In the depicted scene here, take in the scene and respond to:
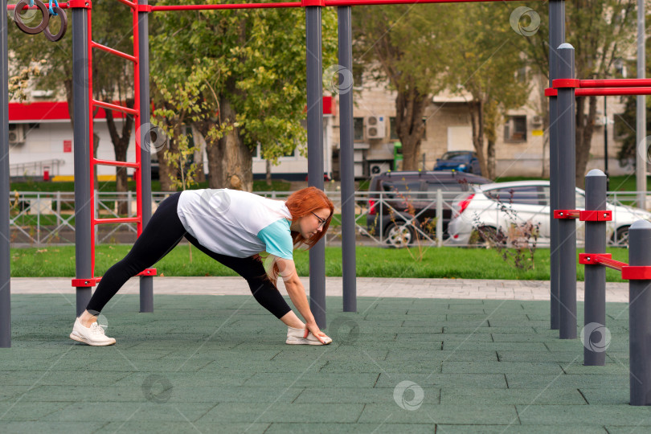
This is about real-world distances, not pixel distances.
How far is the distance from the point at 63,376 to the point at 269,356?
49.0 inches

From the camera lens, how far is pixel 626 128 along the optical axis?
4481 cm

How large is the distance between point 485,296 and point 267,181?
27.3 metres

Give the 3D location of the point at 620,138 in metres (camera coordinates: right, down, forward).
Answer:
(16.27, -4.33, 46.88)

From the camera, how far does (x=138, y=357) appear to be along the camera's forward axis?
516 cm

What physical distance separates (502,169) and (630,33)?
23.2 m

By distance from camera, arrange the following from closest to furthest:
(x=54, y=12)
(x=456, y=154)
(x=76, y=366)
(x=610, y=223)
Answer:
(x=76, y=366) → (x=54, y=12) → (x=610, y=223) → (x=456, y=154)

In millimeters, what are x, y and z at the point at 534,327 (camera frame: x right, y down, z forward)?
(1596, 842, 6469)

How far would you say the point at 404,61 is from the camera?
27.7 metres

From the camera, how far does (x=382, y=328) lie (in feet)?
21.0

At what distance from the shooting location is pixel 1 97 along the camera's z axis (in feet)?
18.1

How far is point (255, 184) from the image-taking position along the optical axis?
36.4 meters

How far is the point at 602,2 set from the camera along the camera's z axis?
23.6 metres

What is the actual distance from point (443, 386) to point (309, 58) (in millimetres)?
2843

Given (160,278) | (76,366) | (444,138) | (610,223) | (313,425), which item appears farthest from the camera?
(444,138)

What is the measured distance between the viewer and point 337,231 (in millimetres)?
17281

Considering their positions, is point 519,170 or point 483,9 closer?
point 483,9

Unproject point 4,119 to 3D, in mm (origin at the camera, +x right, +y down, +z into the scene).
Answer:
(-2091, -636, 5527)

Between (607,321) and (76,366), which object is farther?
(607,321)

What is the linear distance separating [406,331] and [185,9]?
3.52m

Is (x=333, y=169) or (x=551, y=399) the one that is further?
(x=333, y=169)

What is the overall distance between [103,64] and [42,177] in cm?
2183

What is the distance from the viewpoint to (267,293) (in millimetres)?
5543
